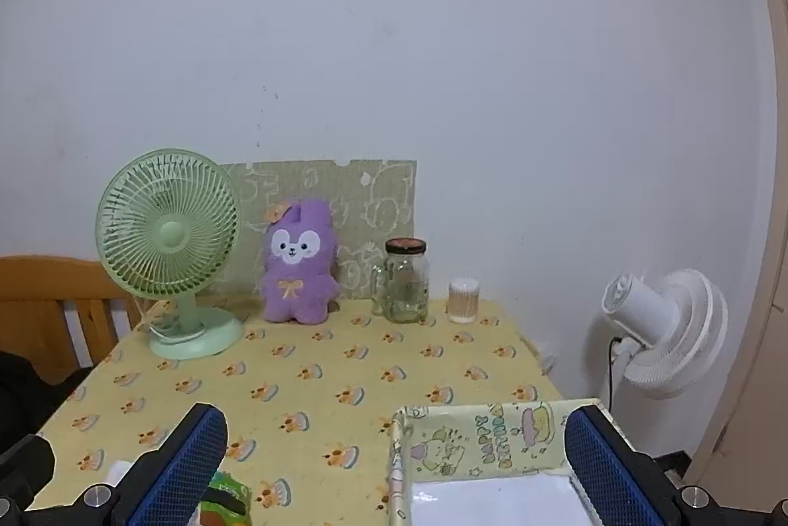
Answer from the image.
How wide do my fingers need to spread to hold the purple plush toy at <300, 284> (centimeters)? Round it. 12
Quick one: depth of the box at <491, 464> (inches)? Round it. 14
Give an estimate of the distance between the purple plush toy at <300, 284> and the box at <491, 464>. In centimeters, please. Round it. 46
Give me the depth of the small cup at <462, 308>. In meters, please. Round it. 0.73
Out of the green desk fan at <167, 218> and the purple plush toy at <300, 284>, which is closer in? green desk fan
